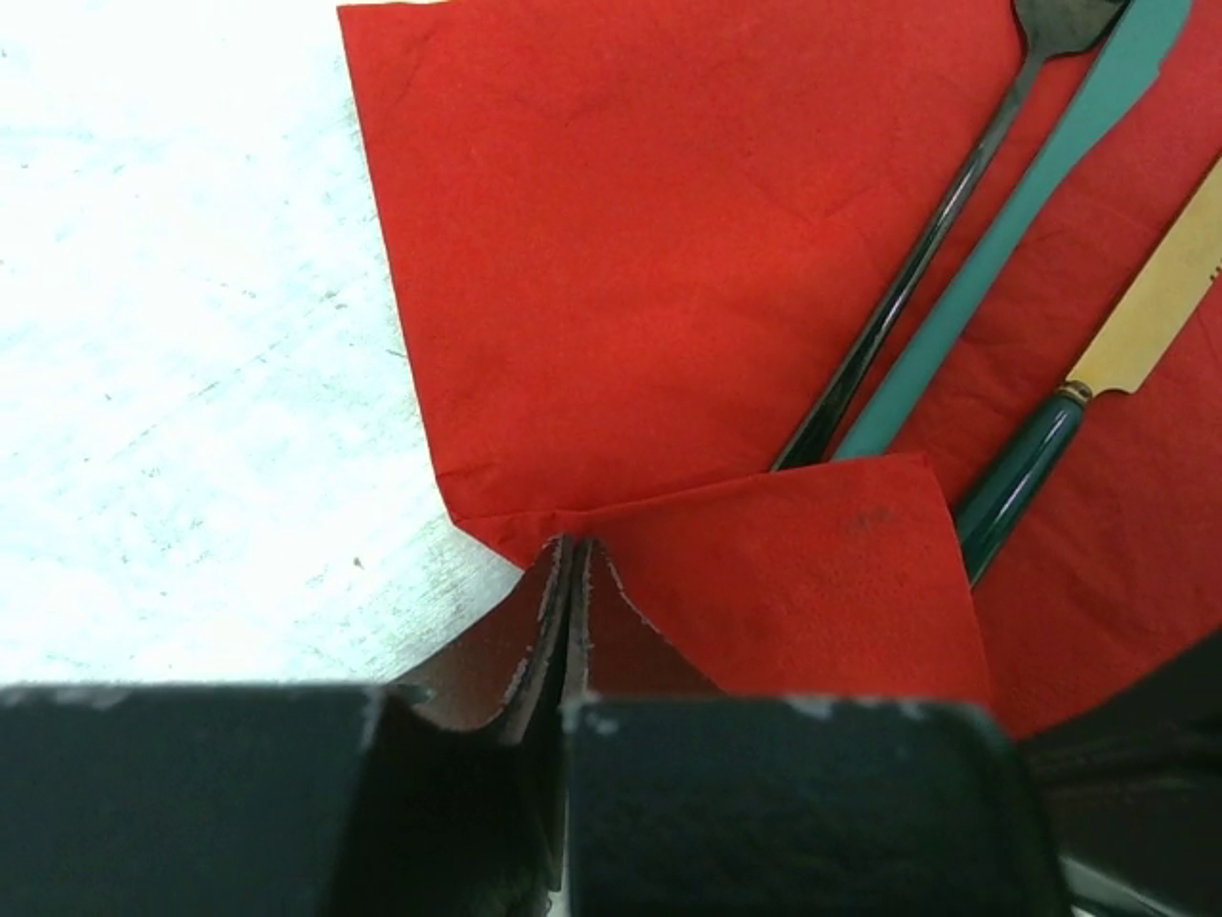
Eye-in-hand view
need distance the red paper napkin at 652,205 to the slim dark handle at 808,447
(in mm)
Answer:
Approx. 60 mm.
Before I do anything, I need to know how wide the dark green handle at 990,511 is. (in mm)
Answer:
Approx. 11 mm.
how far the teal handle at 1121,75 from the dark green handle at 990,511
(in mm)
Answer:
Approx. 103 mm.
